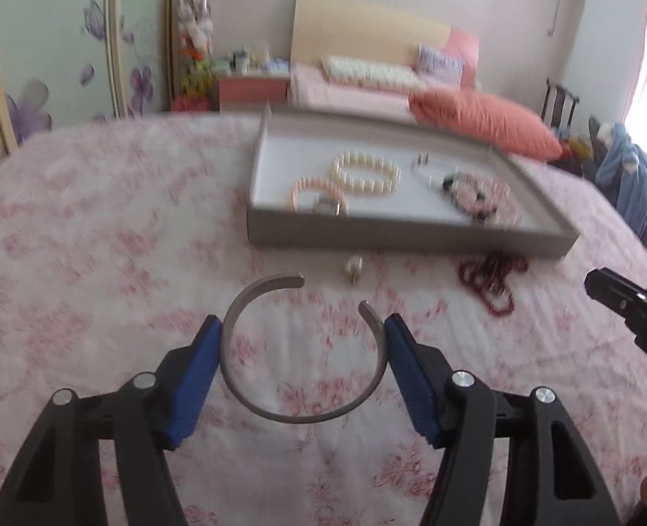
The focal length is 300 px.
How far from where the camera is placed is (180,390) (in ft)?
0.23

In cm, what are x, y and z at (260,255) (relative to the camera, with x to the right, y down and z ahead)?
(-4.2, -0.5, 20.2)

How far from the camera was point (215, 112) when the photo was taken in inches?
69.42

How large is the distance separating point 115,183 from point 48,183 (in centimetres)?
10.3

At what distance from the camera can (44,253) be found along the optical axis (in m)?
0.16

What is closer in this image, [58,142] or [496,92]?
[58,142]

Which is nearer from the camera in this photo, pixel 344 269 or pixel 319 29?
pixel 344 269

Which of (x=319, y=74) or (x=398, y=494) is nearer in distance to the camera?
(x=398, y=494)

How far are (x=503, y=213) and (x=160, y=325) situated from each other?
1.076ft

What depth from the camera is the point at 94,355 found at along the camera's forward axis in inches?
5.04

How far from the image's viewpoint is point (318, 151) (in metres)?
0.31

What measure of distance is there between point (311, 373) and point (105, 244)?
0.17m

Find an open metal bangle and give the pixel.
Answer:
(256, 405)

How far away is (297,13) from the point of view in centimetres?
151.5

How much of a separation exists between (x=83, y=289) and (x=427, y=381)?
20.1 cm

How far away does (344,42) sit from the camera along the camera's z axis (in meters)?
1.71

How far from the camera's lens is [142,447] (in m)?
0.05

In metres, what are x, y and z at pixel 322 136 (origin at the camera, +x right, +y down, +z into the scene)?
(0.000, -0.151, 0.340)
